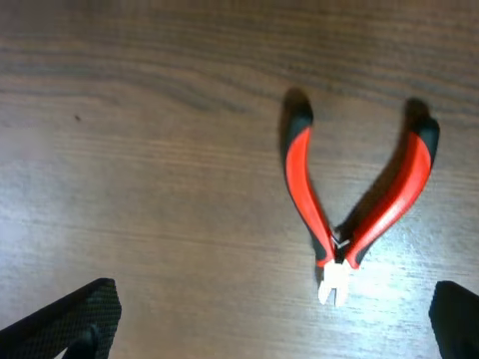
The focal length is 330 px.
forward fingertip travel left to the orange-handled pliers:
2.4 inches
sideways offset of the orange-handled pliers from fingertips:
right 2.2 inches
